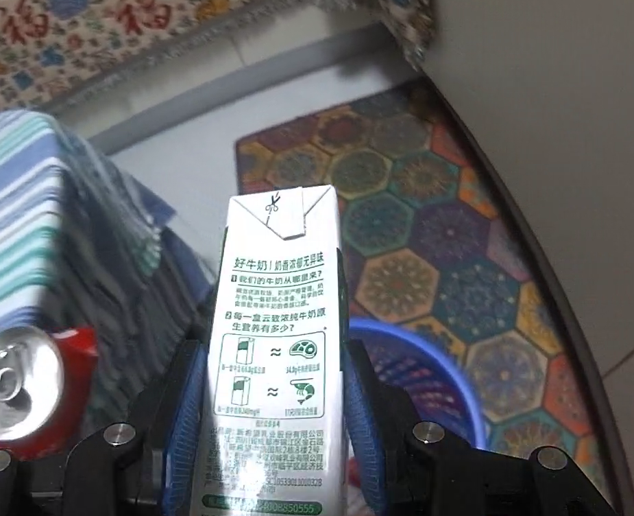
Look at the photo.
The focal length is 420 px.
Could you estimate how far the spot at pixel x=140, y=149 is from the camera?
Approx. 1.014 m

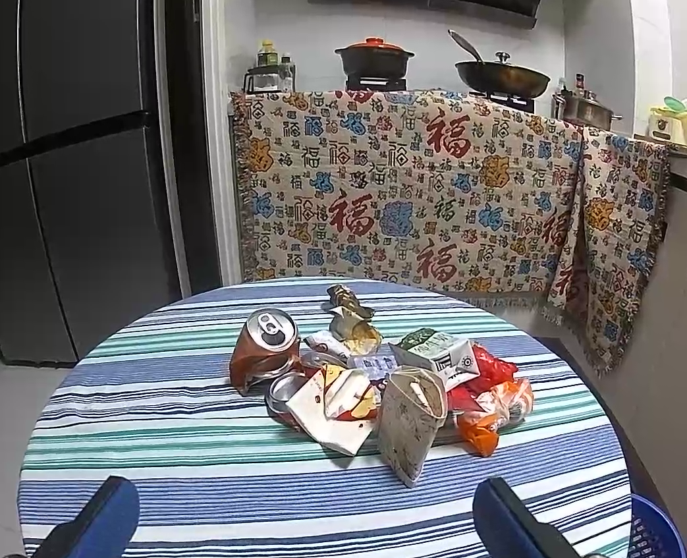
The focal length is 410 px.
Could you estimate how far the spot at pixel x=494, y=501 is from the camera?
Approx. 0.089 m

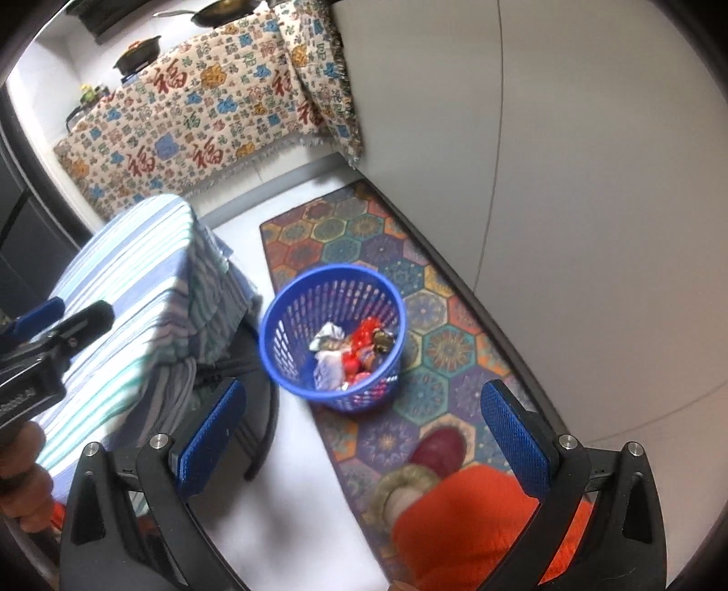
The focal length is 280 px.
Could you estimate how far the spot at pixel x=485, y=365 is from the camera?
Approx. 0.586 m

